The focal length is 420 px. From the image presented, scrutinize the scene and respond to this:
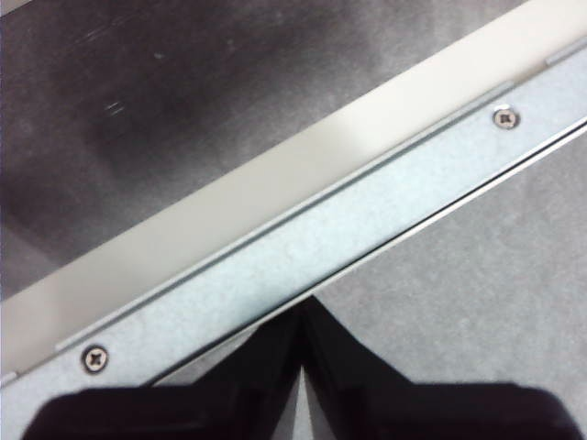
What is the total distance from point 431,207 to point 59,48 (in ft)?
0.61

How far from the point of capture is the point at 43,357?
119 millimetres

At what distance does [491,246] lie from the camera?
0.25 m

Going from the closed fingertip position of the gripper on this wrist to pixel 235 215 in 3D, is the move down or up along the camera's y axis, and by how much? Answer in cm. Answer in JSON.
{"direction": "up", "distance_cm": 3.1}

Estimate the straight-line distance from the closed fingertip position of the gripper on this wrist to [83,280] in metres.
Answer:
0.07

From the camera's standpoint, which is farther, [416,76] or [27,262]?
[27,262]

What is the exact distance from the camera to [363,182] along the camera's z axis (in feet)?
0.38

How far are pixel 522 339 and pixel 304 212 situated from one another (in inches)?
8.52

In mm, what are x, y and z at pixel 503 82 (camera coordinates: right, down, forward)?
(61, -42, 126)

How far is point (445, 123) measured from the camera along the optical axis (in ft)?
0.40

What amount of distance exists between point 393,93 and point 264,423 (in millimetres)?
103

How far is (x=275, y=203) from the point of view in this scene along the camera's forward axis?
12.6cm

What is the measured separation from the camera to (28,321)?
0.12 metres

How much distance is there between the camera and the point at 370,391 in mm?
56

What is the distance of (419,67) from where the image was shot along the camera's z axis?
13.3cm

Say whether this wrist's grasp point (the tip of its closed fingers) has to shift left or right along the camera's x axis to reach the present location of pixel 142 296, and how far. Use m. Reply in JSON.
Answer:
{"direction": "left", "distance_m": 0.046}

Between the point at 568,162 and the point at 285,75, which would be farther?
the point at 568,162

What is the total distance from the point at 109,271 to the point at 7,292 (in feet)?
0.41

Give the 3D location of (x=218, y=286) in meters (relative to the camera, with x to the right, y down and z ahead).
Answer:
(-0.022, 0.017, 0.110)

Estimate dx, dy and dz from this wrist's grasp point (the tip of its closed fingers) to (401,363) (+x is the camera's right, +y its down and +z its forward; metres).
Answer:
(0.060, 0.056, 0.128)

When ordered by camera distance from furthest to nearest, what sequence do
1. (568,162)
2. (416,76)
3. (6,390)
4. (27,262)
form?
(568,162), (27,262), (416,76), (6,390)

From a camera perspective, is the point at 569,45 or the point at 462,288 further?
the point at 462,288

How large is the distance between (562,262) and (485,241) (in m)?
0.06

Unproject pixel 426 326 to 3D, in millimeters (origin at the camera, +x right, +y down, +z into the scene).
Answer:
(76, 64, 251)

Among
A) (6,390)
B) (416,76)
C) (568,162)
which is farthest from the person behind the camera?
(568,162)

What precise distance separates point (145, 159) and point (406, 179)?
0.477ft

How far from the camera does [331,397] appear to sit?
7.6 centimetres
